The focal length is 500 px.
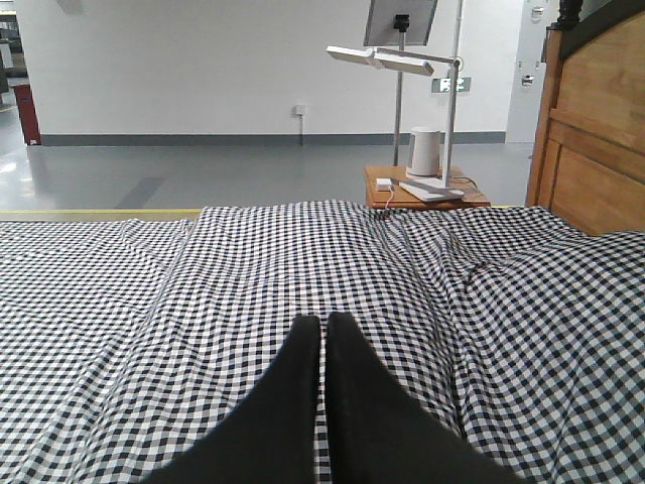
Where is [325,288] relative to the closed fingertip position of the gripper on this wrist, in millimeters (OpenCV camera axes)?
(1, 91, 825)

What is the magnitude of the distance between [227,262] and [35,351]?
392mm

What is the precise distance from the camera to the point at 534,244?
123.2cm

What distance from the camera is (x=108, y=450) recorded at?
595mm

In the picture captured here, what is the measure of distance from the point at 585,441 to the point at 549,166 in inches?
38.75

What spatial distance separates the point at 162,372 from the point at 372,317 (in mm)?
337

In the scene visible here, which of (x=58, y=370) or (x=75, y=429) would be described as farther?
(x=58, y=370)

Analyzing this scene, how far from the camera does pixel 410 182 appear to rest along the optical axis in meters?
1.85

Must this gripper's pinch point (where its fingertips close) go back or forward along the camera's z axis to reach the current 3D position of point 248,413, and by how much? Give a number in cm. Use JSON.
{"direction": "back", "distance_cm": 4.6}

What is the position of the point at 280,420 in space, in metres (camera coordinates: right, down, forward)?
(-0.006, 0.028, 0.072)

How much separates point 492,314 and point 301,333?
0.83 m

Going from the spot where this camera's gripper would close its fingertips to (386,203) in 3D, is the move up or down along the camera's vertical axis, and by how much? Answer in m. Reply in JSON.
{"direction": "up", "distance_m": 0.101}

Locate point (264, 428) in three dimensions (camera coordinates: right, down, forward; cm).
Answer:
(-0.8, 2.8, 7.0)

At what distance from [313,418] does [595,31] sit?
1.38 meters

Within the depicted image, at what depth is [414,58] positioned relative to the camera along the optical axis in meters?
1.41

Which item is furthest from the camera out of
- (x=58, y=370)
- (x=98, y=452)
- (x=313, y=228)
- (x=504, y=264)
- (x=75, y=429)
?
(x=313, y=228)

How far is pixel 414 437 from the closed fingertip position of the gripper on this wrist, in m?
0.05

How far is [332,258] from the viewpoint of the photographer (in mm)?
1067

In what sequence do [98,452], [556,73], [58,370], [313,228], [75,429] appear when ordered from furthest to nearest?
[556,73] → [313,228] → [58,370] → [75,429] → [98,452]

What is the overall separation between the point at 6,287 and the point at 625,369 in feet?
3.94

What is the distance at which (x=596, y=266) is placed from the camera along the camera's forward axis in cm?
83.0

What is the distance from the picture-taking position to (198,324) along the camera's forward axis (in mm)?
859

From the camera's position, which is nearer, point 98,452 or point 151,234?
point 98,452

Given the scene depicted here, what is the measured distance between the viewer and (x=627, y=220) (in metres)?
1.11

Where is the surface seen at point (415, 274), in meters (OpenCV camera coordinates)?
(0.190, 0.105, 1.047)

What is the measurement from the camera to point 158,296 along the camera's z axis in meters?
0.99

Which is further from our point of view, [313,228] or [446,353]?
[313,228]
